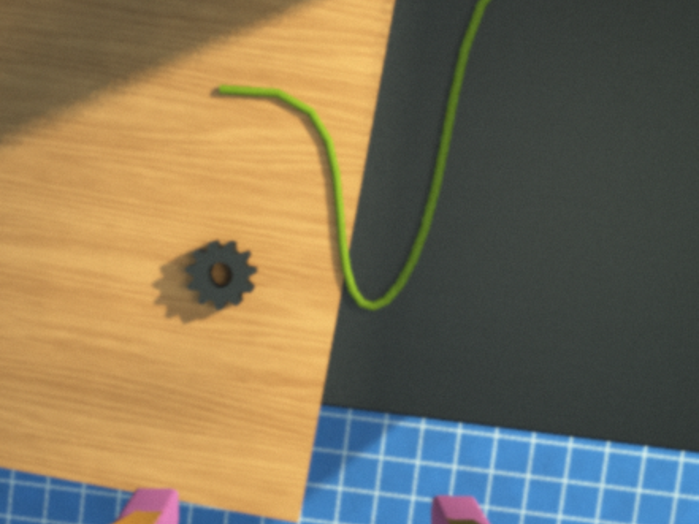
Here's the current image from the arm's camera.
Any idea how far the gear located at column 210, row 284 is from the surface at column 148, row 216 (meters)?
approx 0.045 m
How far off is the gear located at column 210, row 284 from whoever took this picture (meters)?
Somewhere near 0.335 m.
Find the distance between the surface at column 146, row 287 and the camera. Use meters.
That's 0.348 m.
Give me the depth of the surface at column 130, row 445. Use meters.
Approximately 0.353 m.
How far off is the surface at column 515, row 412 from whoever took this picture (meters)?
About 0.356 m from the camera.
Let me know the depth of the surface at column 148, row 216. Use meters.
Approximately 0.346 m.
